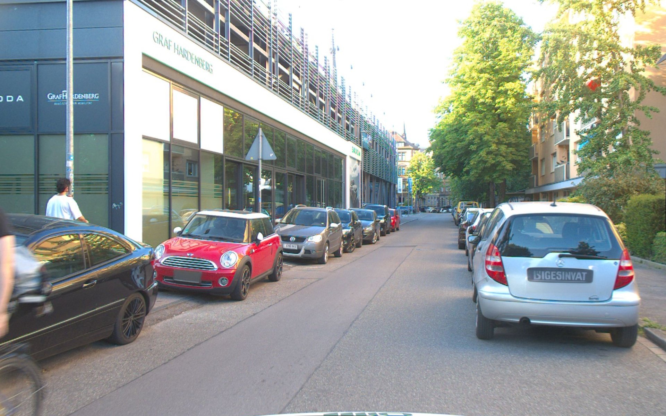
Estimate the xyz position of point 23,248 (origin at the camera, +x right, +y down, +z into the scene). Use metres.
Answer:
(-1.87, 0.24, 3.31)

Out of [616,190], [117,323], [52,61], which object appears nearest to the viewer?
[117,323]

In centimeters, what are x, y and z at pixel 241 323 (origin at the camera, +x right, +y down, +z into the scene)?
(-134, 157, 773)

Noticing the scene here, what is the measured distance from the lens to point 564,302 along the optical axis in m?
5.96

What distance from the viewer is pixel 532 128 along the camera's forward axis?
53.4 m

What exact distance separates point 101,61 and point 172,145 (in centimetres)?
283

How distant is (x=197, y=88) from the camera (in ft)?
52.0

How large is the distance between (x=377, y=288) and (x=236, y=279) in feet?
9.01

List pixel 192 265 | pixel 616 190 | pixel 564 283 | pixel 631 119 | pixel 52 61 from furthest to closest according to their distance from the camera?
pixel 631 119 → pixel 616 190 → pixel 52 61 → pixel 192 265 → pixel 564 283

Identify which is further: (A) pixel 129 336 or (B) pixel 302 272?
(B) pixel 302 272

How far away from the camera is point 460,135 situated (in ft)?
141

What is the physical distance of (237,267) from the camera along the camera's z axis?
943 cm

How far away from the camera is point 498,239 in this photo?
6342mm

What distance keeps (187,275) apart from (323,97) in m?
25.1

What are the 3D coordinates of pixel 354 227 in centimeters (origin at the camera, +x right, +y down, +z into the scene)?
(58, 82, 2064)

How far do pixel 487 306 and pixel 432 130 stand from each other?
4325 centimetres

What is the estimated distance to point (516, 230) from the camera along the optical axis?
20.8 feet

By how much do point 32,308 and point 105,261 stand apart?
3.30 meters

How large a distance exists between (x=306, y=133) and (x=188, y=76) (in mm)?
12868

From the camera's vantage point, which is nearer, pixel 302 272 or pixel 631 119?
pixel 302 272

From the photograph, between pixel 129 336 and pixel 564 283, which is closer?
pixel 564 283

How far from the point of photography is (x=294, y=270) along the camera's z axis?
46.2 feet

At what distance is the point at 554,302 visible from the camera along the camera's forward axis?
5.96 m
